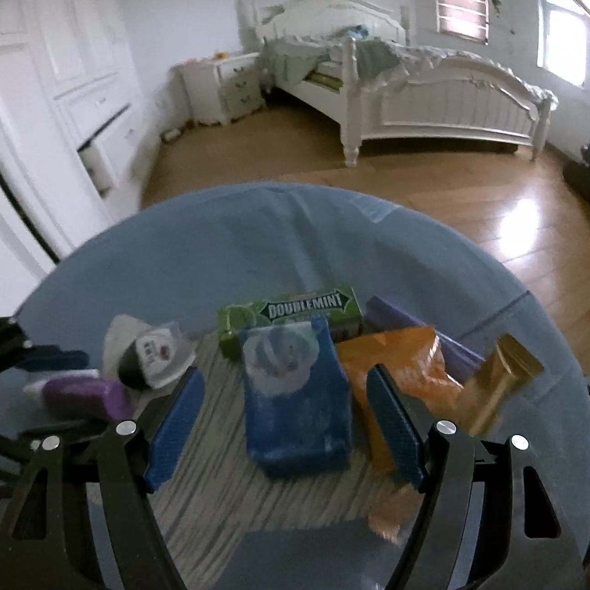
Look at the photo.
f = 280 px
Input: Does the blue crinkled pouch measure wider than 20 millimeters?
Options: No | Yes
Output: Yes
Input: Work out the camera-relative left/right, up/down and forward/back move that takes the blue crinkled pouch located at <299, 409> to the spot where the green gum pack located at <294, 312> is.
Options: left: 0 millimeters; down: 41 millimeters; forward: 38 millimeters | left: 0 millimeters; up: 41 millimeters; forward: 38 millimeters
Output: left: 0 millimeters; up: 41 millimeters; forward: 38 millimeters
